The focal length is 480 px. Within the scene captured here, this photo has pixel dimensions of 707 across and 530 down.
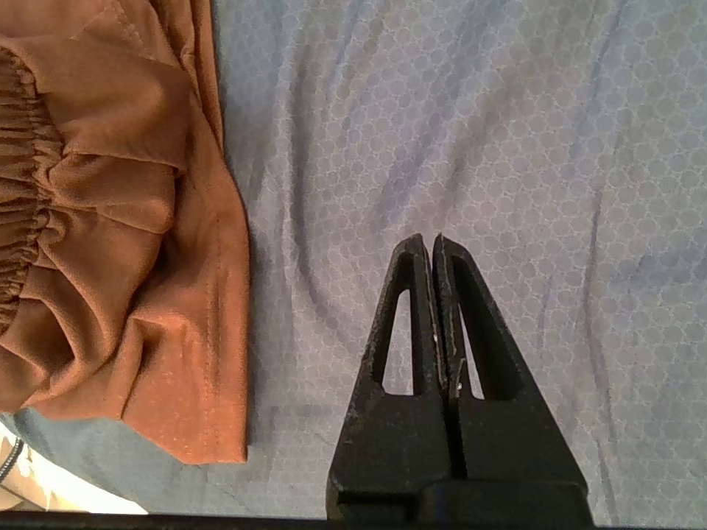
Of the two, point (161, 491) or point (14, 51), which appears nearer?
point (14, 51)

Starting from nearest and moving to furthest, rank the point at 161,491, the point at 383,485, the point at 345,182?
the point at 383,485 < the point at 345,182 < the point at 161,491

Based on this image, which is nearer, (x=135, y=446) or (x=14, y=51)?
(x=14, y=51)

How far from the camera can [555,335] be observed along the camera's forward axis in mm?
191

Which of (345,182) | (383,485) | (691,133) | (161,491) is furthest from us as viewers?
(161,491)

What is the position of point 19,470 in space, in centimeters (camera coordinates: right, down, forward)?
(-100.0, 61.6, 149.3)

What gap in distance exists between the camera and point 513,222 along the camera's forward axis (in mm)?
194

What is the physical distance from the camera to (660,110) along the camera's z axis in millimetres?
164

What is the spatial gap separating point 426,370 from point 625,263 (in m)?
0.129

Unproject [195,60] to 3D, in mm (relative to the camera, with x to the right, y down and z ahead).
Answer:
(-86, -112, 267)

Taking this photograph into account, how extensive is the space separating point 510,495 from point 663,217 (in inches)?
5.85

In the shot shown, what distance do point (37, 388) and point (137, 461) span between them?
8.9 cm

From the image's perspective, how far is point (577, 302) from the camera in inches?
7.34

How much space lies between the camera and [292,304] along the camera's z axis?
0.247 m

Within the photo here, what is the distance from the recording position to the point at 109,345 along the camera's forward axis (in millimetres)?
260

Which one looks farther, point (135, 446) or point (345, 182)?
point (135, 446)

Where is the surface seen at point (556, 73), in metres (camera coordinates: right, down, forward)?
(0.077, -0.073, 0.176)

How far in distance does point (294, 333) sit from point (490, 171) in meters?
0.127

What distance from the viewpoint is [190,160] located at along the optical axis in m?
0.265

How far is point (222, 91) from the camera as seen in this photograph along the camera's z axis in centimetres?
26.0

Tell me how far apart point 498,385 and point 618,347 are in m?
0.122

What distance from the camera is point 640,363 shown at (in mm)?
178

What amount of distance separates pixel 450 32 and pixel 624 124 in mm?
78
